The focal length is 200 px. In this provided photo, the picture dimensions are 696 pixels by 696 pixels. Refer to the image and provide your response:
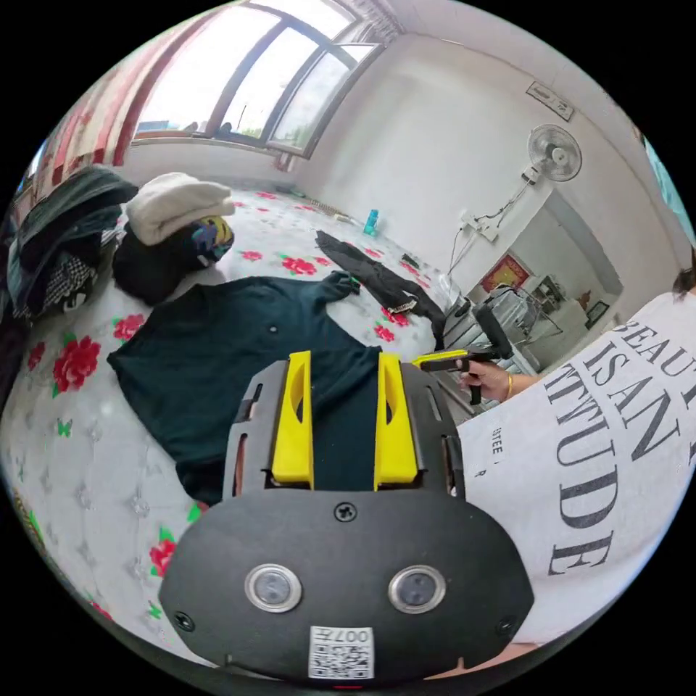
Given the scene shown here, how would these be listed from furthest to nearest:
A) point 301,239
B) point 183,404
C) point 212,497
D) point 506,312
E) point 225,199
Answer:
point 506,312 > point 301,239 > point 225,199 > point 183,404 > point 212,497

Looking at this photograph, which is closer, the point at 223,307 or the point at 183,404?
the point at 183,404

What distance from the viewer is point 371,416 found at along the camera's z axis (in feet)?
1.42

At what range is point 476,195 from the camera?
118.6cm

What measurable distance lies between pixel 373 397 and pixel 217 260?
60.4cm

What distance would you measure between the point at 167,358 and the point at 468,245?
2.02 m

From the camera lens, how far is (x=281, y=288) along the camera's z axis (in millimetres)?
576

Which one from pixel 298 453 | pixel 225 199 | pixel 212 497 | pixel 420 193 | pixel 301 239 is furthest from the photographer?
pixel 420 193

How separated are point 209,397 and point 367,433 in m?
0.31

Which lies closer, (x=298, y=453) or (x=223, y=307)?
(x=298, y=453)

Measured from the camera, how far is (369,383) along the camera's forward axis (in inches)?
19.30

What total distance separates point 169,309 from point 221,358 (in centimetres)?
20.0

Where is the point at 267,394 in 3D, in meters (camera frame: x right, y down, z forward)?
(-0.037, 0.018, 0.087)

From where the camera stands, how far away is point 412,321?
874 millimetres

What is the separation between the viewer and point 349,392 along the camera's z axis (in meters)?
0.45

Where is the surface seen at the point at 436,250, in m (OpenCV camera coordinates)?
(0.778, -0.925, 1.605)

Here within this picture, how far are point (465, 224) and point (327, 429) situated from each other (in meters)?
1.87

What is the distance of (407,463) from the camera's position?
0.213ft

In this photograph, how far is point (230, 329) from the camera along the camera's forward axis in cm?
41.1

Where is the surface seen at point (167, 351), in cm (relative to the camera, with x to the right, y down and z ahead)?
(-35.7, -0.5, 30.5)

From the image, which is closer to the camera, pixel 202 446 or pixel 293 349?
pixel 202 446

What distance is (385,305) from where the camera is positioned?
32.68 inches

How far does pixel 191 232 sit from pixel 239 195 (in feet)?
4.30
